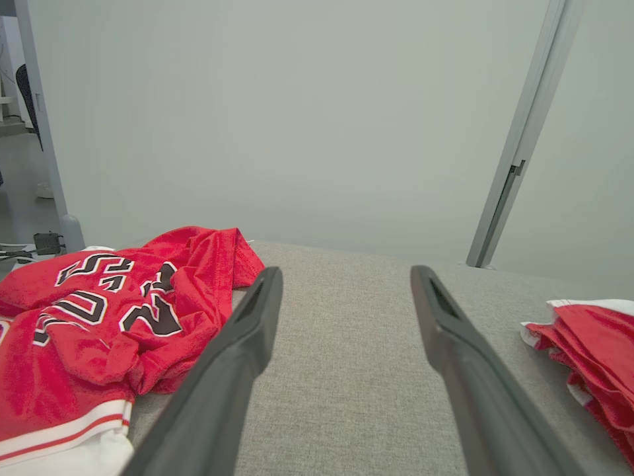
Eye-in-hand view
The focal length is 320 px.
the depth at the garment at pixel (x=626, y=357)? 8 inches
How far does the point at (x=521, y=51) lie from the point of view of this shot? 23 inches
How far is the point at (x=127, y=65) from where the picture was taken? 26 inches
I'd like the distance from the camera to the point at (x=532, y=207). 27 inches
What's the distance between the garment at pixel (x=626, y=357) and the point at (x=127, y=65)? 34 inches
